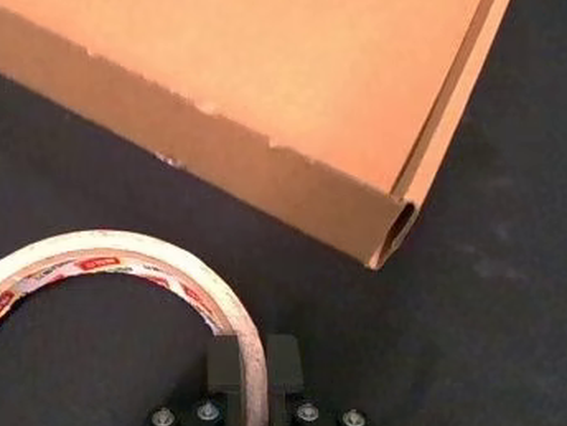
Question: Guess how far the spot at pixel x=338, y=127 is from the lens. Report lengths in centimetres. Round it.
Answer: 25 cm

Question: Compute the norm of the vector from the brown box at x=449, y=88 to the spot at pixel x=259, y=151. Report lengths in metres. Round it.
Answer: 0.08 m

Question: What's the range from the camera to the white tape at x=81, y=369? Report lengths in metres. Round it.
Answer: 0.19 m

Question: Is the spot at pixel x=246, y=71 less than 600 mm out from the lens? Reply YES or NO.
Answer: YES

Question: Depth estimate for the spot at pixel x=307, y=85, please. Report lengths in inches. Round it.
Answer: 10 in

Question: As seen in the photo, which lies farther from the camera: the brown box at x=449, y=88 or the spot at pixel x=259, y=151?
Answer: the brown box at x=449, y=88

